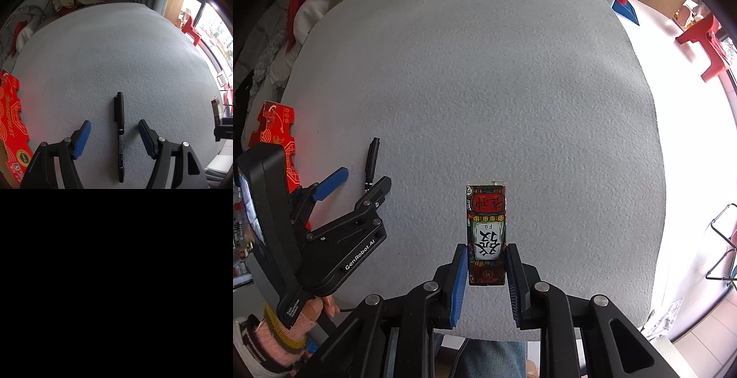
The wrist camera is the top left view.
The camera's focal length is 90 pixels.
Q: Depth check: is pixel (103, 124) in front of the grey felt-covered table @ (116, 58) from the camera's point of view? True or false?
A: True.
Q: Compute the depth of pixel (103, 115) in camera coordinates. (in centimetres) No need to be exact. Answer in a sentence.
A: The depth of pixel (103, 115) is 12 centimetres.
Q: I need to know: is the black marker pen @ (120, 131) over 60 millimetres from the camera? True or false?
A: True.
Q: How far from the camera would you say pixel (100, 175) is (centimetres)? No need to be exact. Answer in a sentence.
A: From the viewpoint of this photo, pixel (100, 175) is 10 centimetres away.
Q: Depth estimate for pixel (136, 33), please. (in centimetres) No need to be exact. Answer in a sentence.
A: Pixel (136, 33) lies at roughly 17 centimetres from the camera.
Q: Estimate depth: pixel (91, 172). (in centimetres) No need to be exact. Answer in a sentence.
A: The camera sees pixel (91, 172) at a depth of 10 centimetres.
